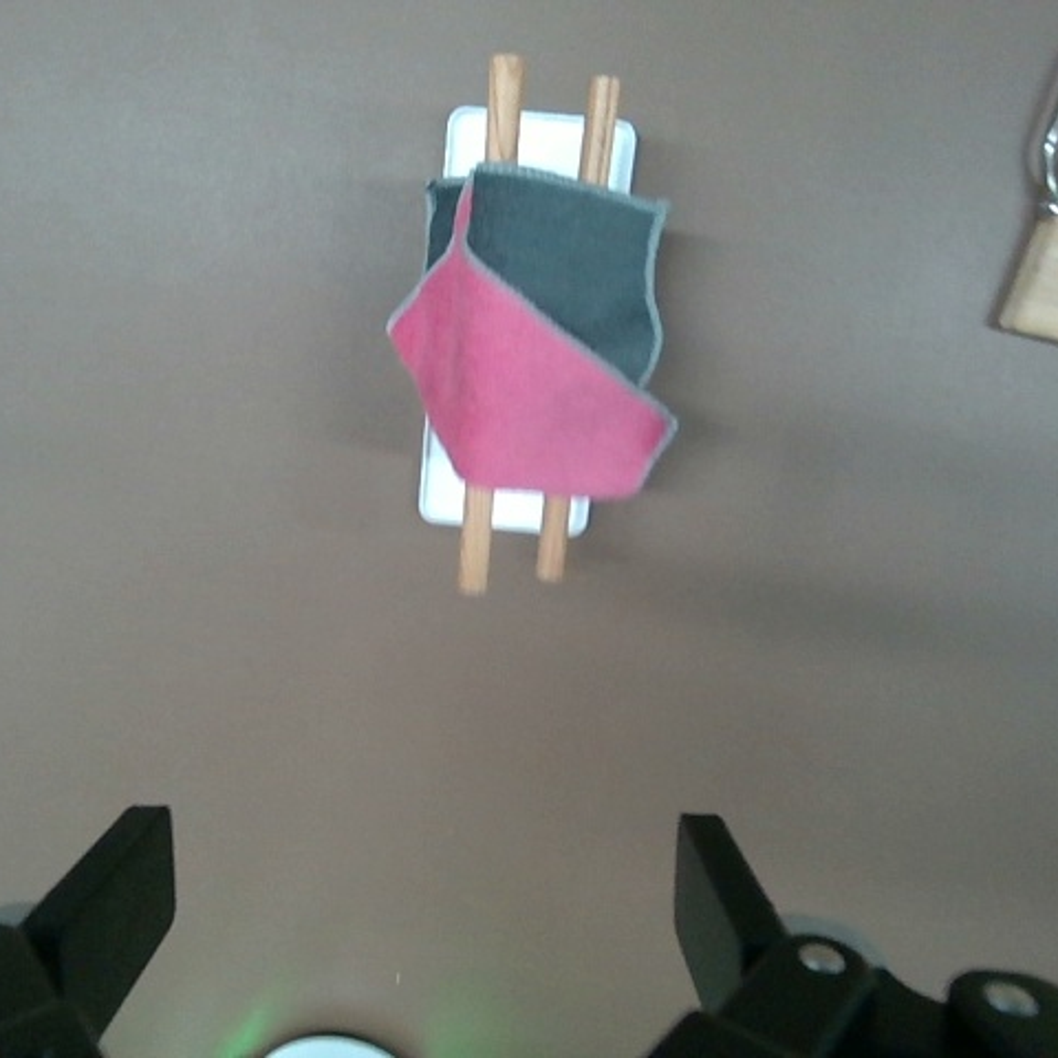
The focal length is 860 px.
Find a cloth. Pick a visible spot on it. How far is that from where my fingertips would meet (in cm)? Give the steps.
Where the fingertips would meet: at (427, 861), depth ≈ 16.4 cm
Cloth: at (525, 336), depth ≈ 38.0 cm
Ahead = object depth - fingertip depth = 38.0 - 16.4 = 21.6 cm
Right of the fingertips ≈ 3.0 cm
Down from the fingertips ≈ -15.2 cm
Straight-line distance = √(ahead² + right² + down²) = √(21.6² + 3.0² + (-15.2)²) = 26.6 cm
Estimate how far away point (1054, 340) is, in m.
0.495
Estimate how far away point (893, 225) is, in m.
0.490
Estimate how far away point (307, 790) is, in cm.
61.0
